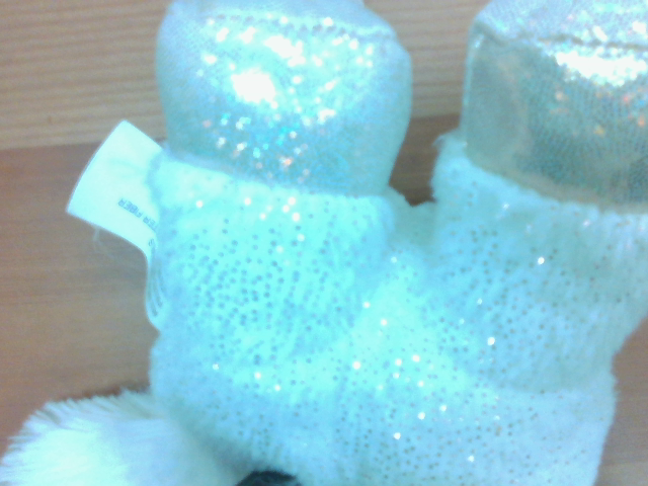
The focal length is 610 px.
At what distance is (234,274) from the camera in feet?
0.327

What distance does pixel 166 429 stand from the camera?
0.140 meters

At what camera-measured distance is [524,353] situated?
0.333ft

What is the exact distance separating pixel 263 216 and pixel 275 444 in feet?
0.155

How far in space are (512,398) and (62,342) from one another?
123 mm

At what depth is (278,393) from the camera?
10.9 centimetres

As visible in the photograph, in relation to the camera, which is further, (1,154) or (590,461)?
(1,154)

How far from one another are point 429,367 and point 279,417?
2.9 centimetres

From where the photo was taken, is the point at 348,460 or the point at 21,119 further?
the point at 21,119

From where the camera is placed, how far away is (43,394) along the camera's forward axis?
17.1 cm

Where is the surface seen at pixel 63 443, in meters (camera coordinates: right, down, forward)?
(-0.063, 0.050, 0.150)

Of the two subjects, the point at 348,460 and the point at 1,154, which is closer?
the point at 348,460

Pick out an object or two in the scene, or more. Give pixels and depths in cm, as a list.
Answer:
- white tag (112, 192): 14.2 cm

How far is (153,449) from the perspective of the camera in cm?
14.1

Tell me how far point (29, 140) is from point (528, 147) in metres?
0.137

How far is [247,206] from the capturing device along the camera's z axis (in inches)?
3.77

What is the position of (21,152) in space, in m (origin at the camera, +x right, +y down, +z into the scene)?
(-0.084, -0.023, 0.171)

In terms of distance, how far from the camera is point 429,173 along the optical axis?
0.563 ft
